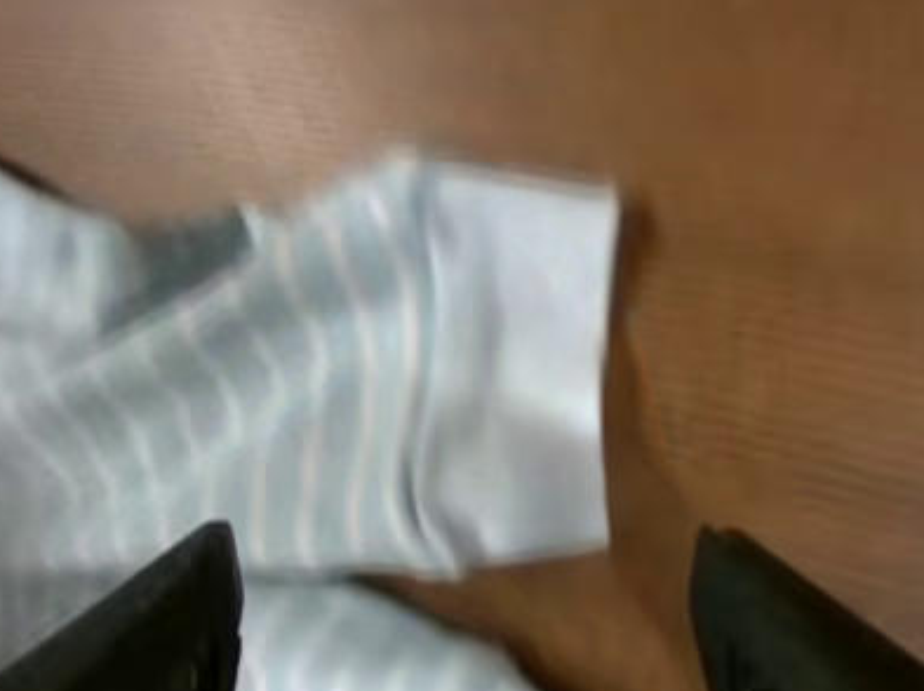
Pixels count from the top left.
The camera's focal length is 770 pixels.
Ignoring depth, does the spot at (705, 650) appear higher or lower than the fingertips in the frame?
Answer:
lower
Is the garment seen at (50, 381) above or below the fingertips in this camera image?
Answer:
above
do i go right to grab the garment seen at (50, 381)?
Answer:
no
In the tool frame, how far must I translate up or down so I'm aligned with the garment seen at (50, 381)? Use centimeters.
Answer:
2.6 down
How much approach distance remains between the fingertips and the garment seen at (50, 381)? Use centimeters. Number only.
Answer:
8.2
